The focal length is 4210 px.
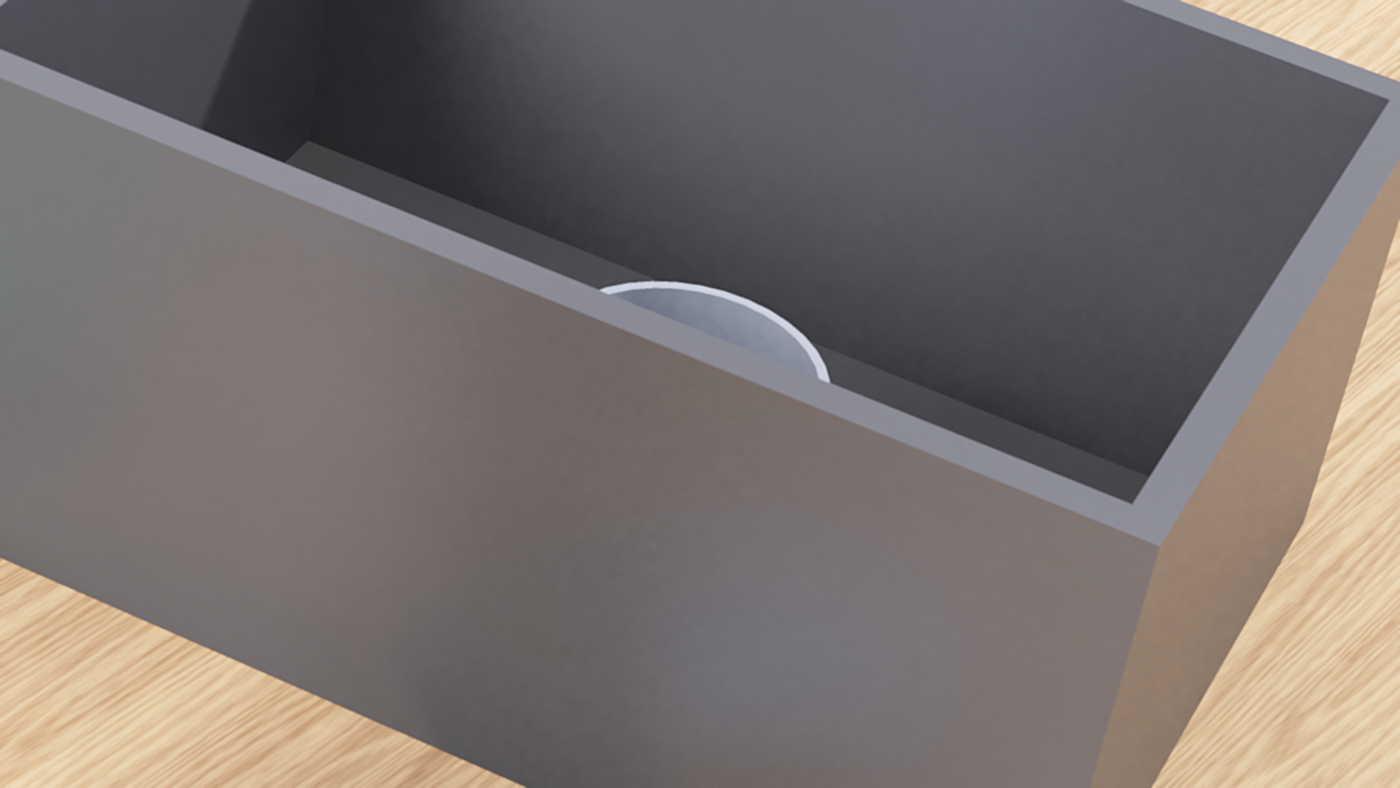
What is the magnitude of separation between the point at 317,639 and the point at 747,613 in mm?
146

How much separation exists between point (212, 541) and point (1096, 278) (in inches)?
12.17

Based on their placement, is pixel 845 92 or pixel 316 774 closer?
pixel 316 774

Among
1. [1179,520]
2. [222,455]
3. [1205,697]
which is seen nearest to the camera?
[1179,520]

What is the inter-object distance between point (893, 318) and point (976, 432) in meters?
0.047

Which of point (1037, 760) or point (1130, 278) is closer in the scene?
point (1037, 760)

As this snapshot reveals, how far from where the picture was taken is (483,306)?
1.139 metres

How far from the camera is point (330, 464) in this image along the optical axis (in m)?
1.193

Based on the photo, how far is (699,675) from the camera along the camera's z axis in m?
1.175

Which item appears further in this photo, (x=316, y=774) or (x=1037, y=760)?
(x=316, y=774)

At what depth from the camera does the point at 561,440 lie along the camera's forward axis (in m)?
1.152

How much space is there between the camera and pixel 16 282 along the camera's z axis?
1.208m

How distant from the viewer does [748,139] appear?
54.52 inches

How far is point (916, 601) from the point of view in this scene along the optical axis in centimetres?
112.9

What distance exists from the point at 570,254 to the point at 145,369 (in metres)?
0.261

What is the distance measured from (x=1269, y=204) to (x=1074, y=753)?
0.824 ft

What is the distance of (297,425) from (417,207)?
10.36 inches

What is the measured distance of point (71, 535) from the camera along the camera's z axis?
4.106 feet

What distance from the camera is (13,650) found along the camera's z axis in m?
1.238

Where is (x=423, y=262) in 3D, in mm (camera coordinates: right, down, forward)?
(-75, -36, 1140)

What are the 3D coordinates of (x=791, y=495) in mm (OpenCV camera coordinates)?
(25, 27, 1128)

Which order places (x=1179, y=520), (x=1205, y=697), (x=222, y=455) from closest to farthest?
(x=1179, y=520)
(x=222, y=455)
(x=1205, y=697)

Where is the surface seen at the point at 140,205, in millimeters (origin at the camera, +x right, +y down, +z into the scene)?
(-156, -53, 1173)
